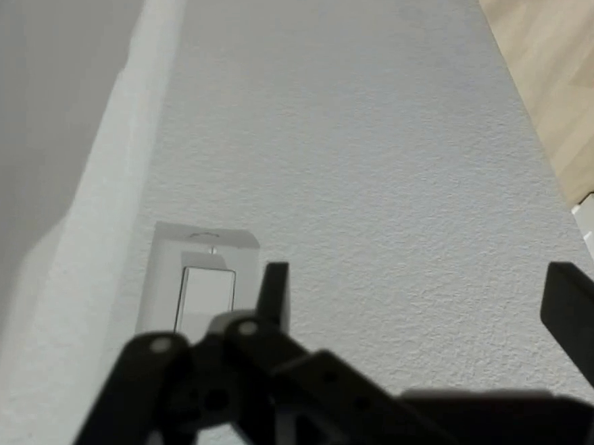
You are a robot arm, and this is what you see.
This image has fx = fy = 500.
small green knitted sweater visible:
false
camera-to-rocker distance:
0.320 m
